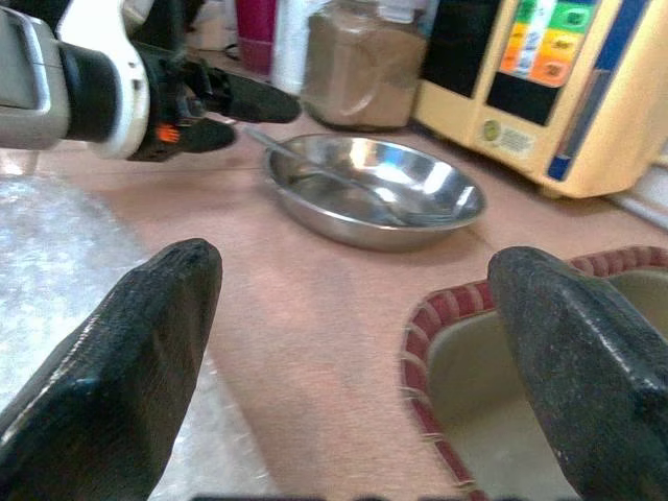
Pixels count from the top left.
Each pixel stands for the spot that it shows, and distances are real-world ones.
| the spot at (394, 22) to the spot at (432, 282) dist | 0.291 metres. |
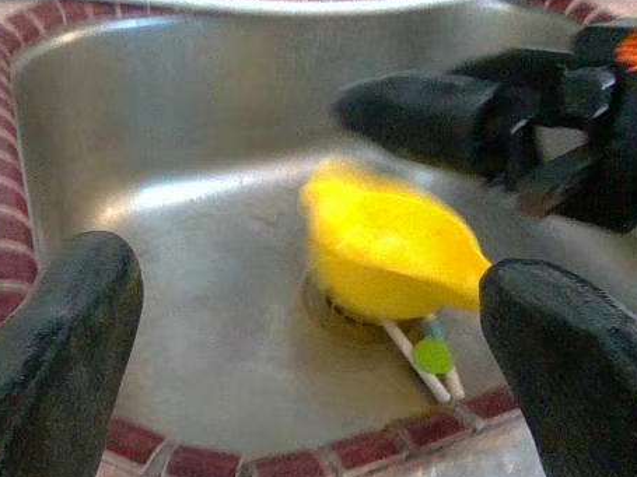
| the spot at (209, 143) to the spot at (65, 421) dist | 0.380 metres. |
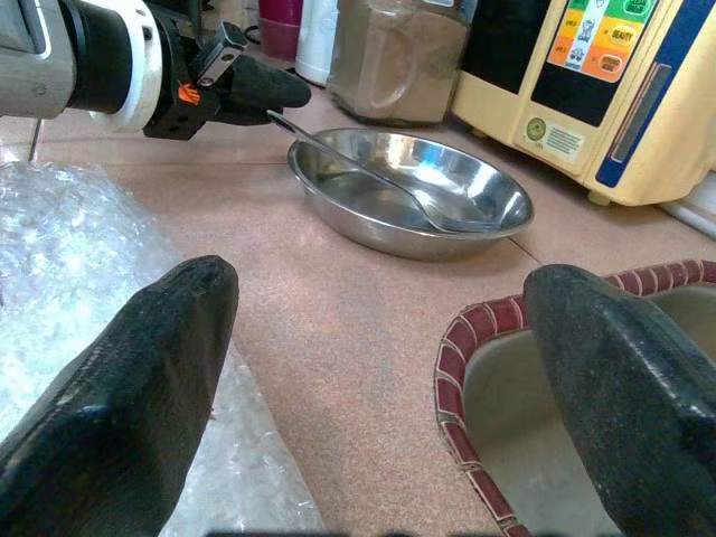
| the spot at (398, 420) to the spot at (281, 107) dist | 0.208 metres. |
